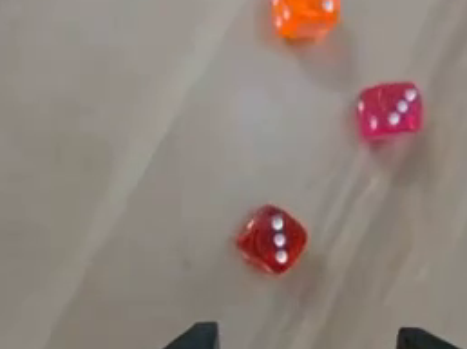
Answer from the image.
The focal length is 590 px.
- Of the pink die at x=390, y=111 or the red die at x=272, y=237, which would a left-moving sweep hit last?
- the red die
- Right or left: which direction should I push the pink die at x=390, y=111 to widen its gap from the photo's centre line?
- right
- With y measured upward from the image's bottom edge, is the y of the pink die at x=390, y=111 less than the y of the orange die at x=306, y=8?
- yes
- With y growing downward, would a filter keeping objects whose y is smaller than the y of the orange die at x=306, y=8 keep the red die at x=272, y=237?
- no
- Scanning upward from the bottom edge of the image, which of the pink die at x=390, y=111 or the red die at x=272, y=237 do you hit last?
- the pink die
